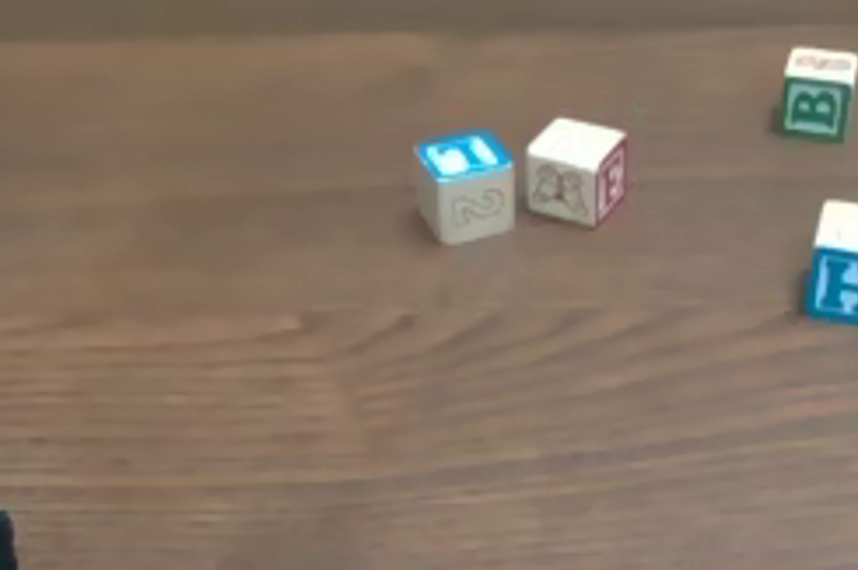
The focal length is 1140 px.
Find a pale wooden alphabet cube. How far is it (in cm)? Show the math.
Location: (576, 155)
Edges: (576, 120), (576, 222)
Span in the image = 222 - 120 = 102 px
Physical span ≈ 4.1 cm
Depth = focal length * physical span / span in the image = 1140 * 4.1 / 102 = 45.8 cm
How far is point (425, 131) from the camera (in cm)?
51.8
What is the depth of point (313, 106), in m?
0.542
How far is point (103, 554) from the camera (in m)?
0.308
